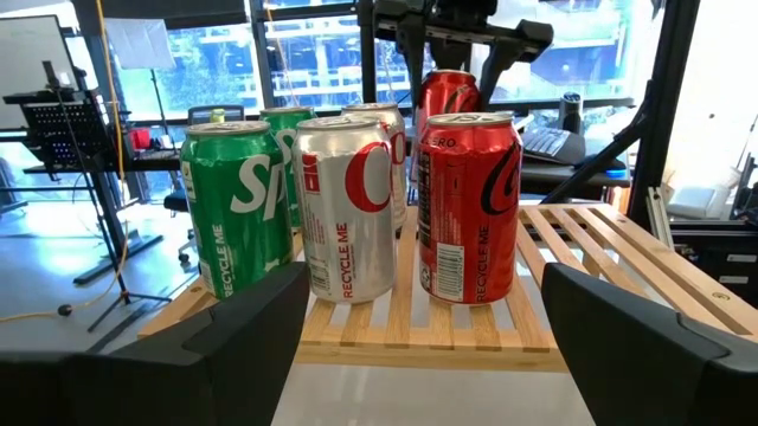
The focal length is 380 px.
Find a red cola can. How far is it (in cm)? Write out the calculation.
Position in the image: (469, 153)
Edges: (419, 208), (516, 208)
Size in pixels = 516 - 419 = 97 px
Actual size: about 6.1 cm
Distance = focal length * actual size / size in pixels = 380 * 6.1 / 97 = 23.9 cm
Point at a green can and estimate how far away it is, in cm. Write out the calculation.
Position in the image: (232, 157)
Edges: (192, 215), (286, 197)
Size in pixels = sqrt((286 - 192)^2 + (215 - 197)^2) = 96 px
Actual size: about 6.0 cm
Distance = focal length * actual size / size in pixels = 380 * 6.0 / 96 = 23.8 cm
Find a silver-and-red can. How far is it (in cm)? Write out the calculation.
Position in the image: (340, 148)
Edges: (339, 117), (349, 302)
Size in pixels = sqrt((349 - 339)^2 + (302 - 117)^2) = 185 px
Actual size: about 12.1 cm
Distance = focal length * actual size / size in pixels = 380 * 12.1 / 185 = 24.9 cm
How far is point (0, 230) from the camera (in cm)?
353.0
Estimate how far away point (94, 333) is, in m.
2.020
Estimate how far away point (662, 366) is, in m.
0.065
